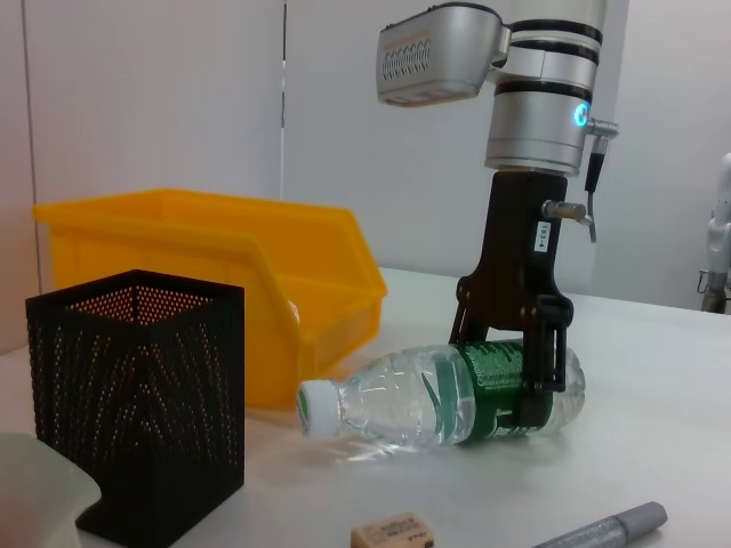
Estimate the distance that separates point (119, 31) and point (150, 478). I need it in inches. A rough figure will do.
18 in

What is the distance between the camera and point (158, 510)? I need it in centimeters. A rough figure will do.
31 cm

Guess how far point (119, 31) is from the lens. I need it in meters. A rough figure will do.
0.62 m

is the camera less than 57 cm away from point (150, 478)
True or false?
True

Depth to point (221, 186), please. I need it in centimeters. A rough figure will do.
80 cm

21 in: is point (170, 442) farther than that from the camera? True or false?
False

